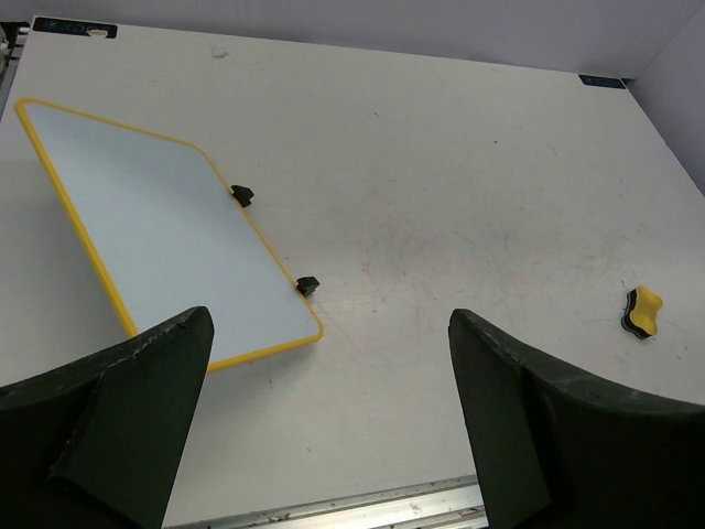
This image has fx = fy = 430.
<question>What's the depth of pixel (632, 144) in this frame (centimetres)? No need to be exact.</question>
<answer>About 80 cm.</answer>
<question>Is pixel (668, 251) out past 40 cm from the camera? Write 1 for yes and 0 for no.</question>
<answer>1</answer>
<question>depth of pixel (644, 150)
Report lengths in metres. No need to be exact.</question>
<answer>Approximately 0.80 m.</answer>
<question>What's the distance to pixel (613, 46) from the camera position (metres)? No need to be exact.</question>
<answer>Maybe 0.85 m.</answer>
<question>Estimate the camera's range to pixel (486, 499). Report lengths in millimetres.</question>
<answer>That's 112 mm.</answer>
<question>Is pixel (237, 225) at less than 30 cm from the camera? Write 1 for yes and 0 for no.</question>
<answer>0</answer>
